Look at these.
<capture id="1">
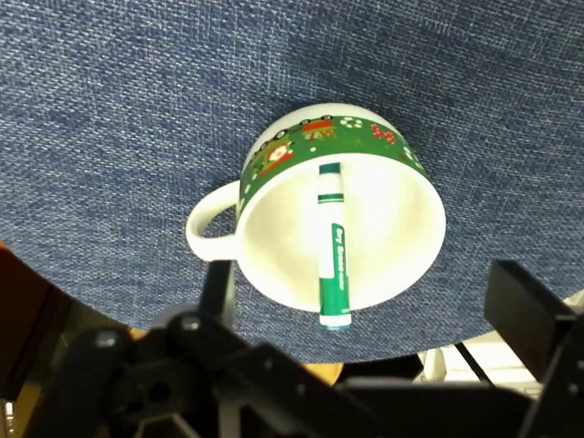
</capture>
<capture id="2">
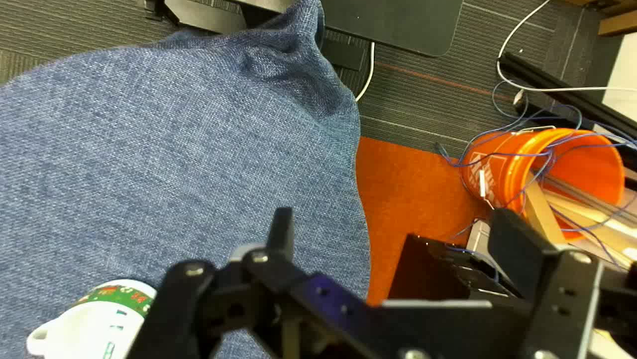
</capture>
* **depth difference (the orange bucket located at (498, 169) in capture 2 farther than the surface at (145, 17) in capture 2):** 35.2 centimeters
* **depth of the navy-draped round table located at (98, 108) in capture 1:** 30.0 centimeters
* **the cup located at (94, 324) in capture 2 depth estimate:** 43.7 centimeters
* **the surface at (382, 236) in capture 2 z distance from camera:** 170.9 centimeters
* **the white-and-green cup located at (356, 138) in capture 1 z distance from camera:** 24.8 centimeters
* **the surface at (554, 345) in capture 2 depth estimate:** 7.2 centimeters
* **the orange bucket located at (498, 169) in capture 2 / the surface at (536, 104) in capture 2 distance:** 50.9 centimeters
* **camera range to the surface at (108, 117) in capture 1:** 30.4 centimeters
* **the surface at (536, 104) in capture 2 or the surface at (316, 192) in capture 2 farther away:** the surface at (536, 104) in capture 2
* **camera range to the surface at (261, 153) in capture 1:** 27.2 centimeters
